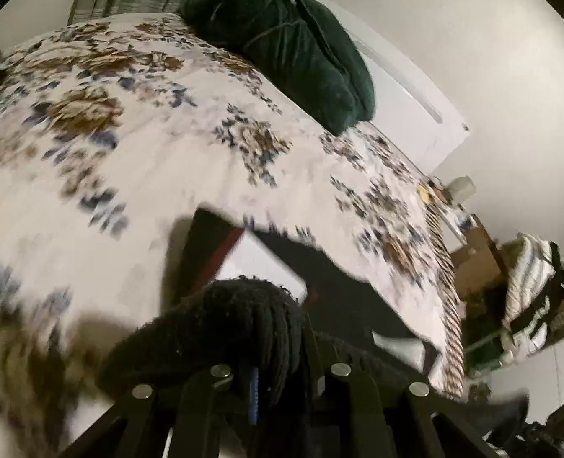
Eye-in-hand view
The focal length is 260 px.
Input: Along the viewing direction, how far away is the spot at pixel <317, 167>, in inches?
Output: Depth: 22.5 inches.
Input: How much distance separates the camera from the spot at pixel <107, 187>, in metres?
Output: Its depth is about 0.258 metres.
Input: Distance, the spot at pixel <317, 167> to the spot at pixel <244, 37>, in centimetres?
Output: Somewhere around 52.3 centimetres.
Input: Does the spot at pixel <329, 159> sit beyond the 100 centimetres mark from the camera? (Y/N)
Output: N
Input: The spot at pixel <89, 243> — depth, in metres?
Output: 0.209 metres.
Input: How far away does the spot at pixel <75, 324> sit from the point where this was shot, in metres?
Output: It's about 0.161 metres away.
